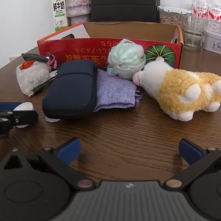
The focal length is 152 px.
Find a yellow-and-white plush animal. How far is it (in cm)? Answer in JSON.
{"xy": [182, 90], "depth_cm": 15.9}
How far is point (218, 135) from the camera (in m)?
0.168
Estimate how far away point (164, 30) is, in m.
0.417
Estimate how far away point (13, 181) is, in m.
0.045
